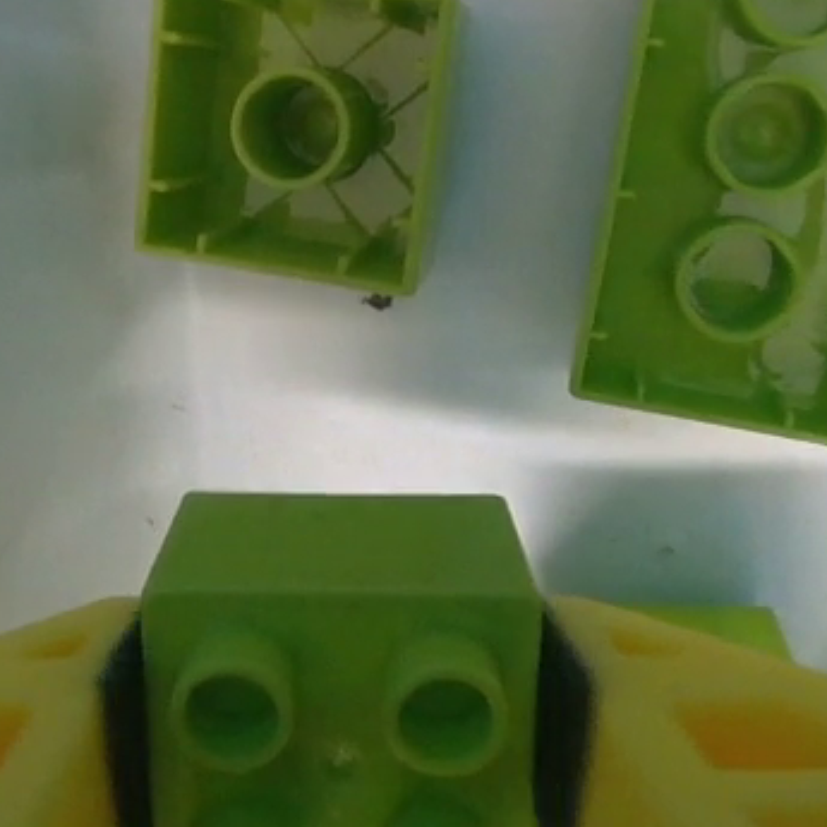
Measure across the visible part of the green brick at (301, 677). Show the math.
True size: about 3.2 cm
Edge pixels: (147, 677), (535, 677)
Apparent size = 535 - 147 = 388 px
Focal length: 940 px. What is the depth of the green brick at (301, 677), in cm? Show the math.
Depth = focal length * true size / apparent size = 940 * 3.2 / 388 = 7.8 cm
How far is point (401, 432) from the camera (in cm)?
12.8
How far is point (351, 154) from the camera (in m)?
0.105
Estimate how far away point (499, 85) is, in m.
0.115
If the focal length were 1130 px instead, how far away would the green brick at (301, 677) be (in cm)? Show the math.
Depth = focal length * true size / apparent size = 1130 * 3.2 / 388 = 9.3 cm
